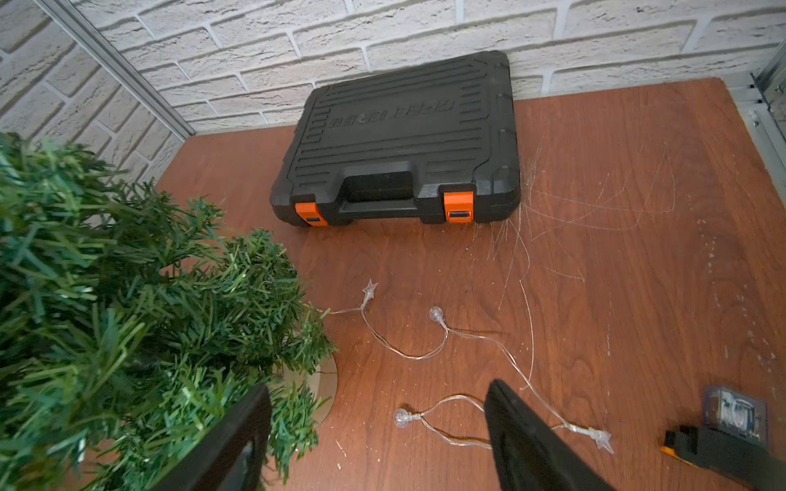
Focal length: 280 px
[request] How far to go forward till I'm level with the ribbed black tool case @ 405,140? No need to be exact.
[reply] Approx. 34 centimetres
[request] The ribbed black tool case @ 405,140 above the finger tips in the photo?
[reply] Yes
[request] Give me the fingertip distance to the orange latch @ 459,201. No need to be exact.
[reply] Approx. 28 centimetres
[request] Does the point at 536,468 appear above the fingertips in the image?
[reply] No
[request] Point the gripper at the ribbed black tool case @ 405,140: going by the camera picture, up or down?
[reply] Up
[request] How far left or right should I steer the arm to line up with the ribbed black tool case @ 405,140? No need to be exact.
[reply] Right: 3 centimetres
